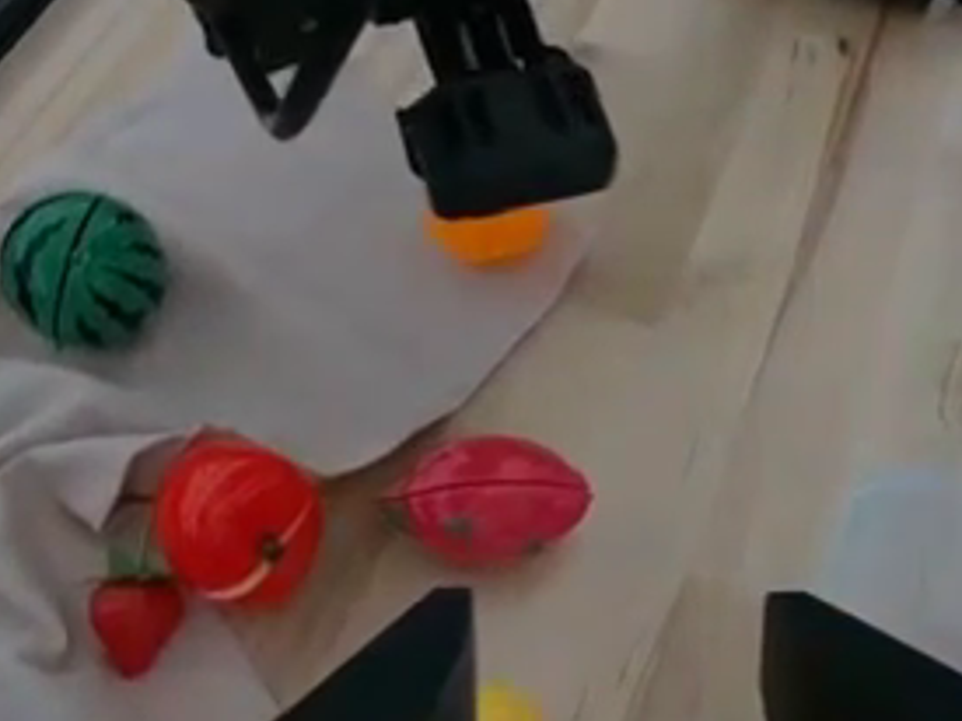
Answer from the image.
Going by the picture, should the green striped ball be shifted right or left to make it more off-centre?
left

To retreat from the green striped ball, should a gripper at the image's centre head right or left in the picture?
right

